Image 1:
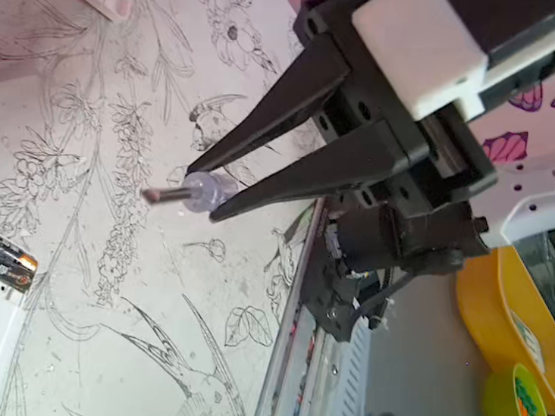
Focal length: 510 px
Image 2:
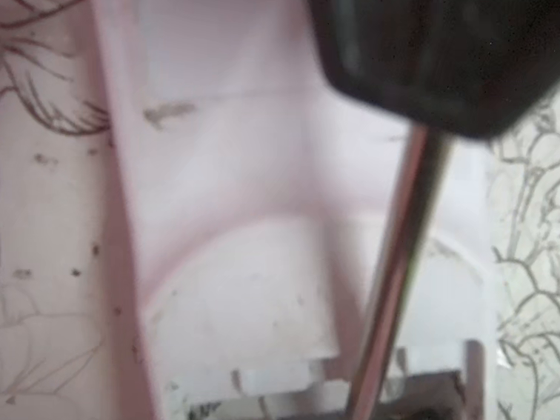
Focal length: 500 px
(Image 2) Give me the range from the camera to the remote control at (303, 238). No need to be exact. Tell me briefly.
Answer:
About 7cm from the camera.
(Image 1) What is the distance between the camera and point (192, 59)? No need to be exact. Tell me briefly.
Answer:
Roughly 49cm from the viewpoint.
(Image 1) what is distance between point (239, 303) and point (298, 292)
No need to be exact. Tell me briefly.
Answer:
Around 10cm, point to point.
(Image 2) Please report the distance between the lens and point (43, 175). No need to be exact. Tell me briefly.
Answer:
9cm from the camera.
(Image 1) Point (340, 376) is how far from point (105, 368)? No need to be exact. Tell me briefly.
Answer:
Roughly 29cm.
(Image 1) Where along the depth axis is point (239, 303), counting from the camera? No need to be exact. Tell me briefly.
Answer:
Roughly 46cm from the viewpoint.
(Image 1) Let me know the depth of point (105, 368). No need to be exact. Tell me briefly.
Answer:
It's about 33cm away.
